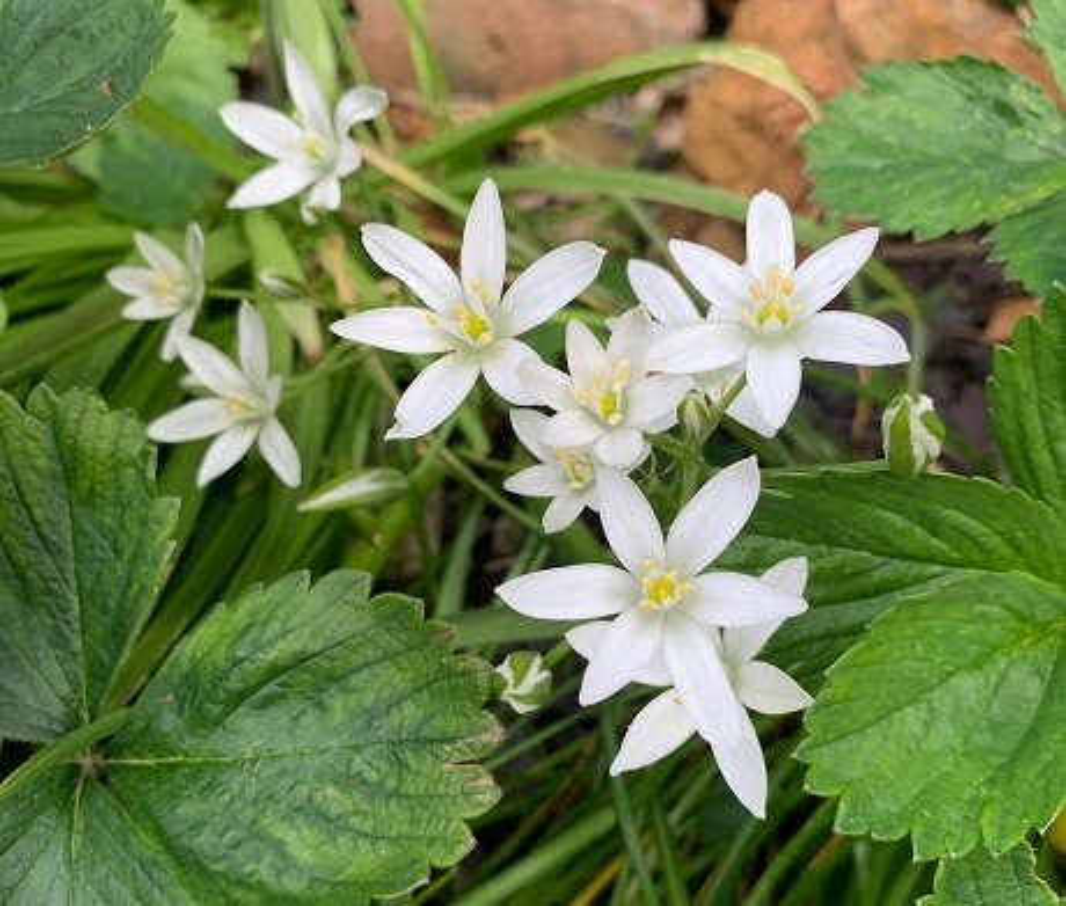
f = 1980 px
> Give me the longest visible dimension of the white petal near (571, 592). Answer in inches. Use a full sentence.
A ruler laid along the white petal near (571, 592) would read about 0.8 inches.
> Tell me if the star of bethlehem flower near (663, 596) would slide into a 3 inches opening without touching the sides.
yes
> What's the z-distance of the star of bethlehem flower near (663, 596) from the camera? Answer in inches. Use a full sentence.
From where the picture was taken, the star of bethlehem flower near (663, 596) is about 10.8 inches away.
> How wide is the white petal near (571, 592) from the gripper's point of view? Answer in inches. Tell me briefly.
The white petal near (571, 592) has a width of 0.3 inches.
